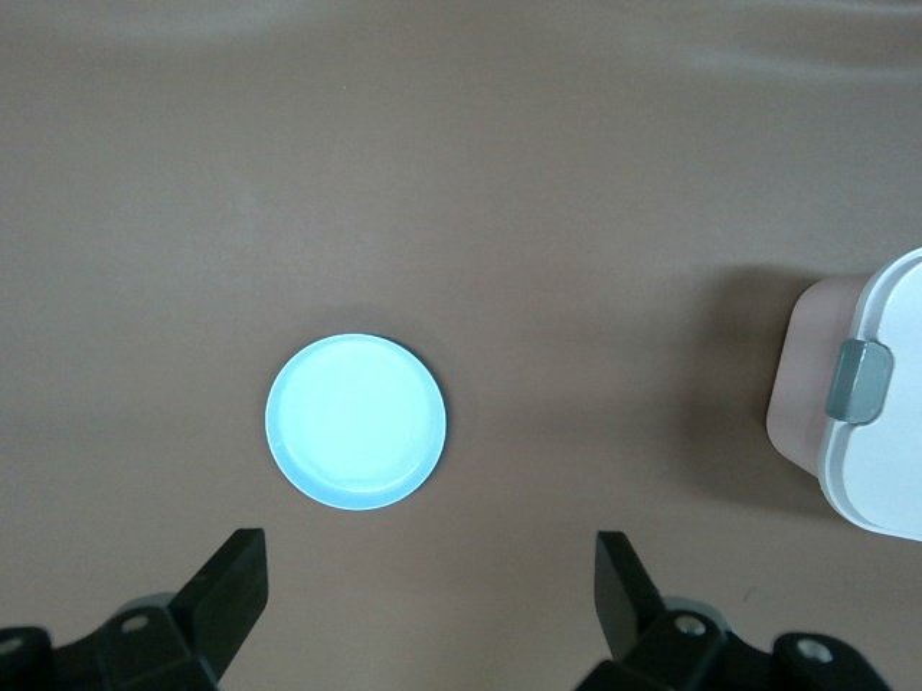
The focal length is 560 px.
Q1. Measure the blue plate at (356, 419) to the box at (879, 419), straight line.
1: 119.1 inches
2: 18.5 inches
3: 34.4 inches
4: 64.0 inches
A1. 2

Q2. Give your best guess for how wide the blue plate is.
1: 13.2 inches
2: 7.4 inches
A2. 2

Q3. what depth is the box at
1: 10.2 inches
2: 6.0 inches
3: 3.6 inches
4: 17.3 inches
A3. 4

